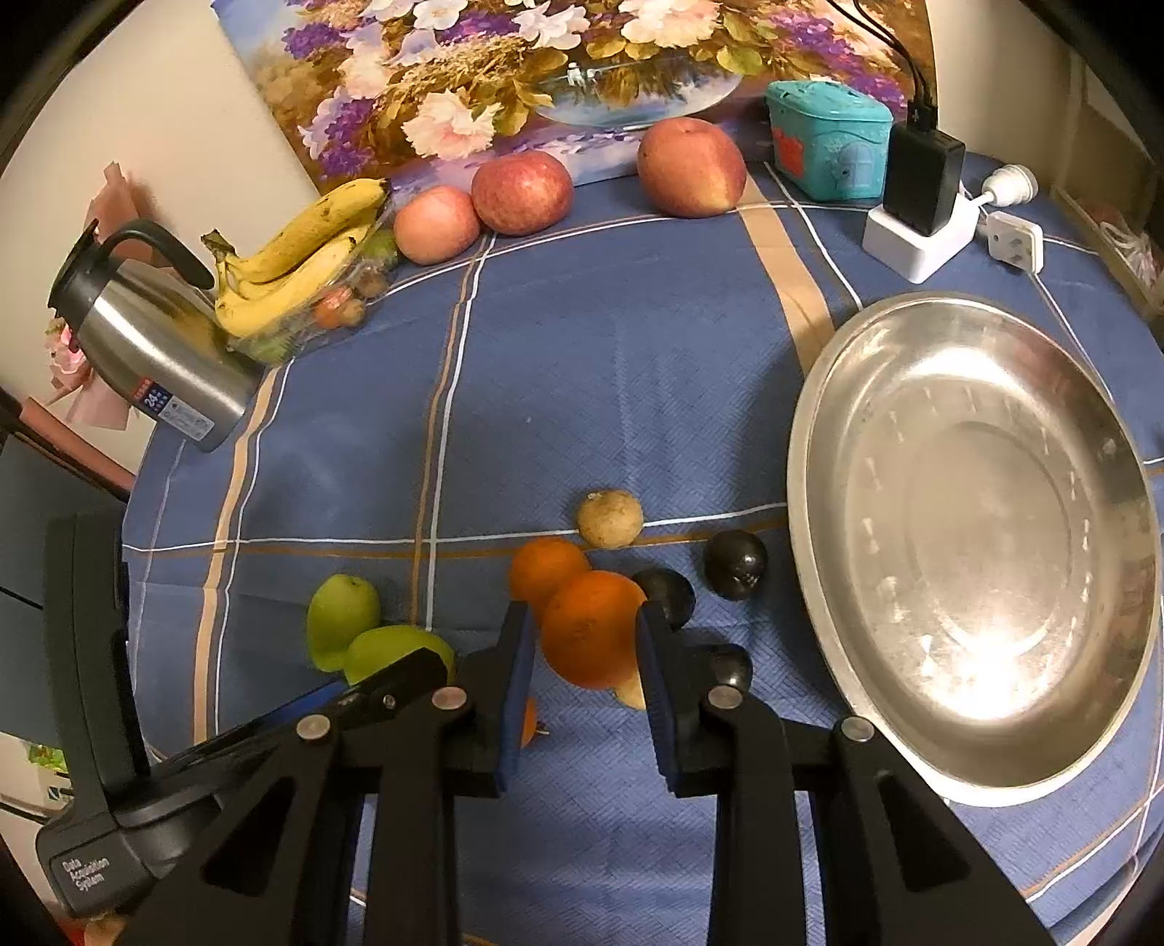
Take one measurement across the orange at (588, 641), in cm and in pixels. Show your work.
Real size ~ 3.7 cm
Edge pixels: (583, 687), (598, 570)
Apparent size = sqrt((598 - 583)**2 + (687 - 570)**2) = 118 px
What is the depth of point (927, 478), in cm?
15.9
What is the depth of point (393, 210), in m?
0.314
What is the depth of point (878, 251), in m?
0.207
